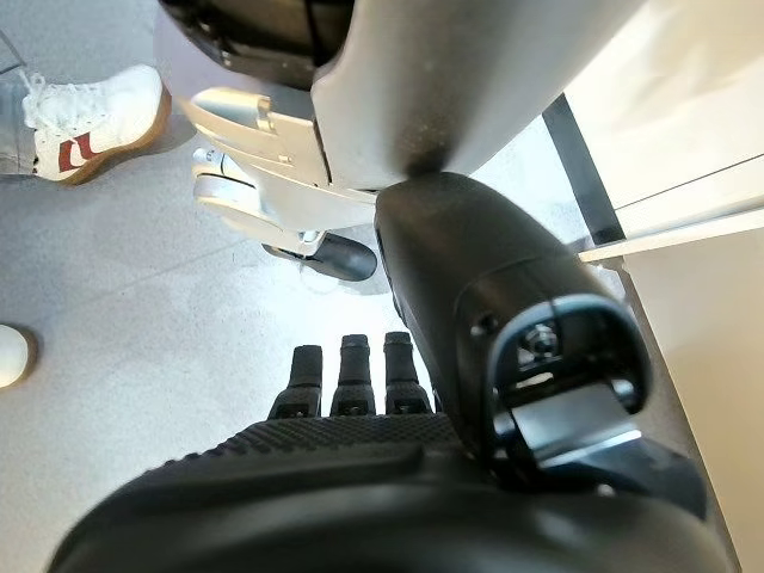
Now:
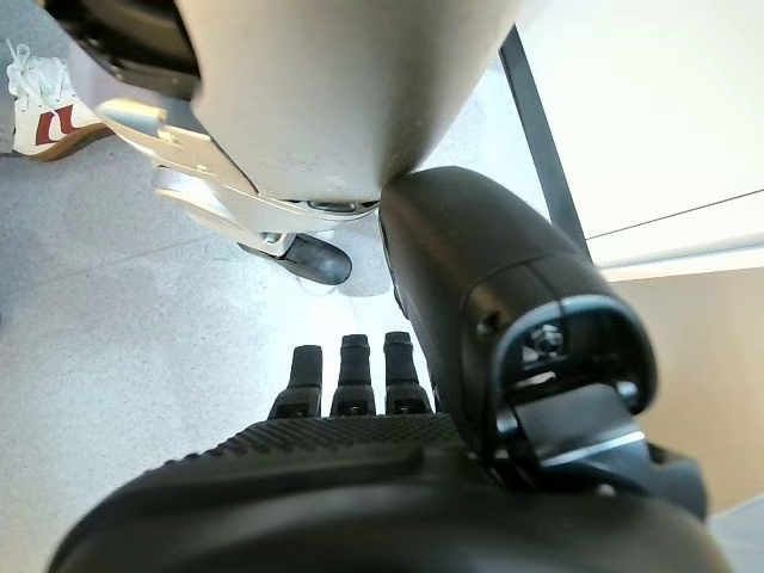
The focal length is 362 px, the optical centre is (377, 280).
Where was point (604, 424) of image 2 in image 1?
on the gripper
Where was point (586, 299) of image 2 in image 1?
on the gripper
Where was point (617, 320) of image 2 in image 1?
on the gripper
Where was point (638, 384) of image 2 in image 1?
on the gripper
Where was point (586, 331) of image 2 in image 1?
on the gripper
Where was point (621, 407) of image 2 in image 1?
on the gripper
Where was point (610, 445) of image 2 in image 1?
on the gripper
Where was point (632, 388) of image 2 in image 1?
on the gripper
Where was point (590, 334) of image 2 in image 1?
on the gripper
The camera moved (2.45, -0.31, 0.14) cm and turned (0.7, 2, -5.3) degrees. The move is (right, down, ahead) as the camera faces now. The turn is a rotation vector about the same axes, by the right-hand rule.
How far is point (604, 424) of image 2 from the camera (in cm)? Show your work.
Match in image 1: it moves with the camera, so can't triangulate
Estimated depth: about 4.7 cm
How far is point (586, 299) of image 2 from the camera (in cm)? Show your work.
Match in image 1: it moves with the camera, so can't triangulate
Estimated depth: about 4.5 cm
